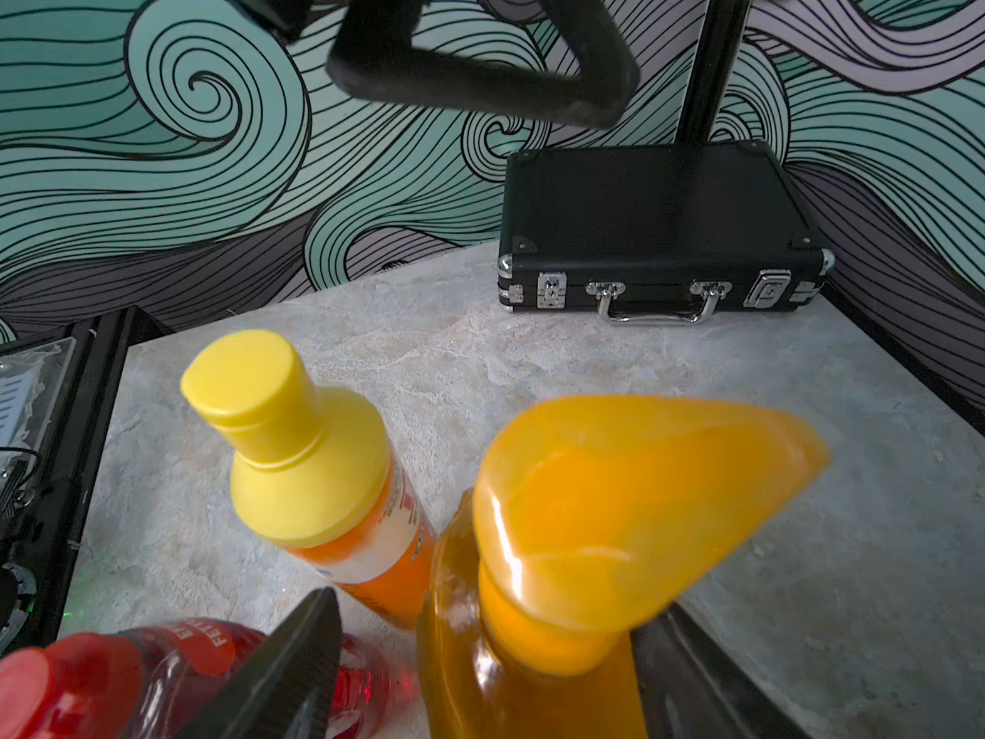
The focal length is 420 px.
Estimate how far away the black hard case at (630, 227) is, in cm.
38.9
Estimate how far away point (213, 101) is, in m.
0.397
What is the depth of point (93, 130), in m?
0.386
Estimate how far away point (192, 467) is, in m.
0.377
